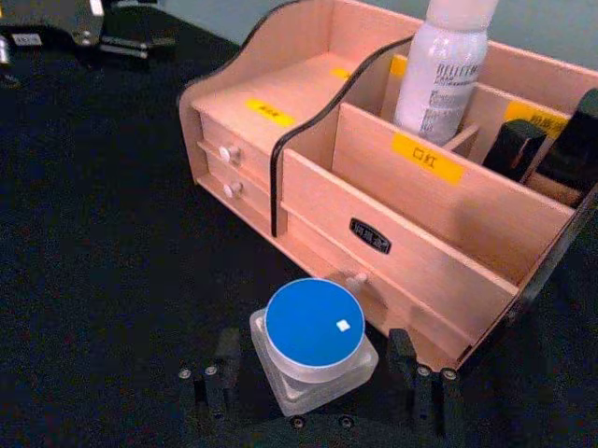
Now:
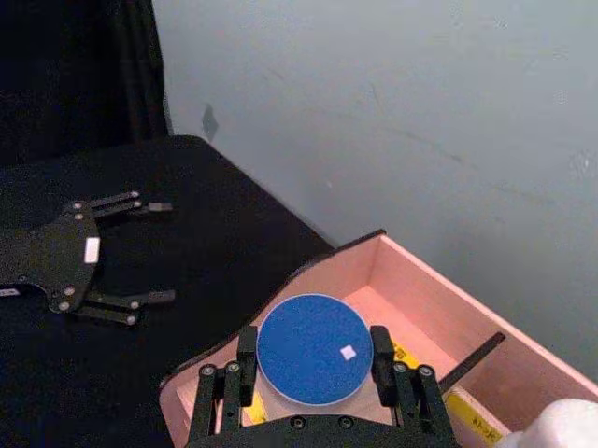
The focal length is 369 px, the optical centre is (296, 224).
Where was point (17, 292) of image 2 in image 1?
[40, 41]
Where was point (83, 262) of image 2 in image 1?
[92, 14]
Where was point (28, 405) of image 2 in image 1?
[61, 172]
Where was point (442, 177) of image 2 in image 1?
out of view
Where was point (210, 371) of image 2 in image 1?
on the gripper
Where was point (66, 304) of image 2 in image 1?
[88, 41]
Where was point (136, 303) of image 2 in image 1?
[144, 45]
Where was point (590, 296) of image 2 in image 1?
[492, 24]
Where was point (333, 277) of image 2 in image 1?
[299, 28]
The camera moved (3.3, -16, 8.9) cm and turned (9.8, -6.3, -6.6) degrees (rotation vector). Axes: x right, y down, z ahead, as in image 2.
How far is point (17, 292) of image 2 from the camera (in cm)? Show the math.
In image 1: (40, 41)
Lens distortion: small
With the camera's turn undone = (40, 41) rotated by (-9.8, 6.3, 6.6) degrees = (127, 101)
Shift in y = 101 − 292 = -191 px
Pixels from centre = 101 − 224 = -123 px
Depth = (focal length × move down − pixels from centre × move ahead) / shift = (369 × (-16) − (-123) × 8.9) / (-191) = (-5904 − (-1094.7)) / (-191) = -4809.3 / (-191) = 25.2 cm
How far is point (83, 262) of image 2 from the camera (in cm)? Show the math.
In image 1: (92, 14)
Lens distortion: small
With the camera's turn undone = (92, 14) rotated by (-9.8, 6.3, 6.6) degrees = (174, 82)
Shift in y = 82 − 262 = -180 px
Pixels from centre = 82 − 224 = -142 px
Depth = (focal length × move down − pixels from centre × move ahead) / shift = (369 × (-16) − (-142) × 8.9) / (-180) = (-5904 − (-1263.8)) / (-180) = -4640.2 / (-180) = 25.8 cm
